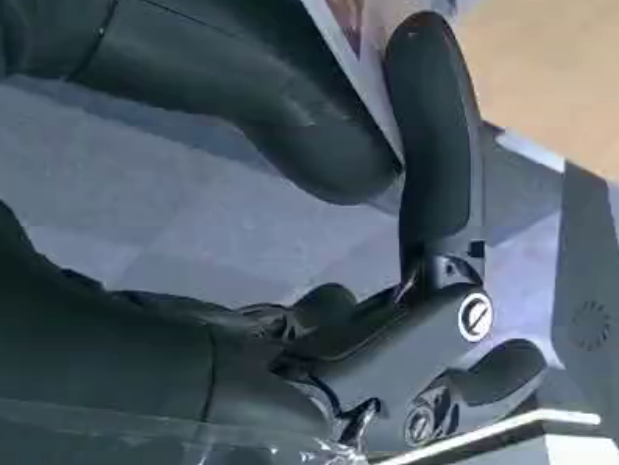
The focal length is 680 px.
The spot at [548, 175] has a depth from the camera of 5.7 ft.
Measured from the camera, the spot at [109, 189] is 5.9 ft away.
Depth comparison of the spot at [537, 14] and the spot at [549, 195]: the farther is the spot at [549, 195].
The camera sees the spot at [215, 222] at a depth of 6.5 ft.
